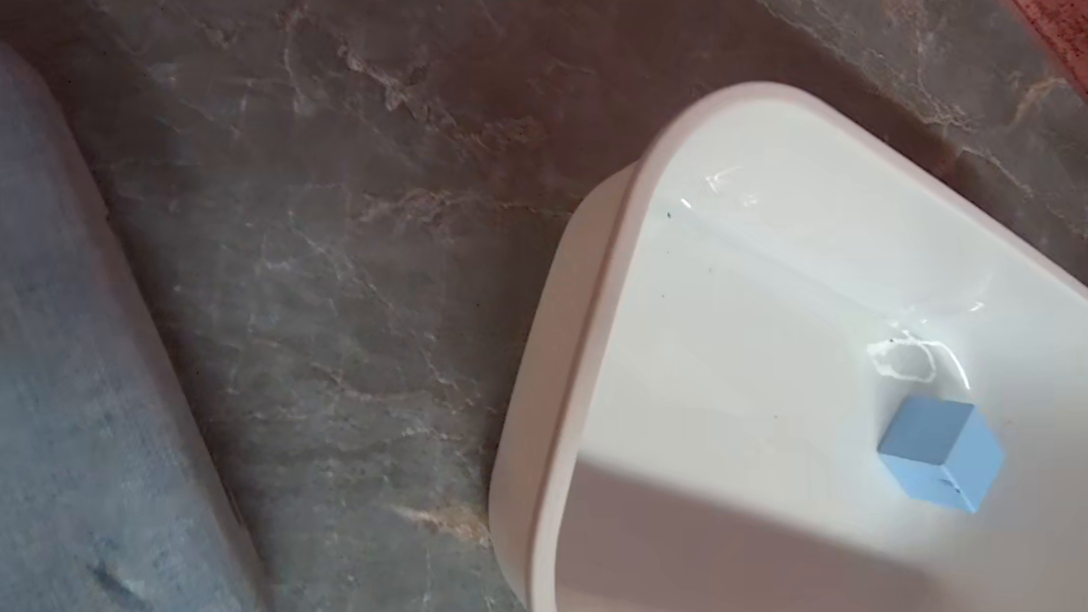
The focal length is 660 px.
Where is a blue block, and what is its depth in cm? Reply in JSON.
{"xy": [941, 451], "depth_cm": 25.8}
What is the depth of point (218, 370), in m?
0.174
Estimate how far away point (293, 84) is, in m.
0.181
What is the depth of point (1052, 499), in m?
0.266
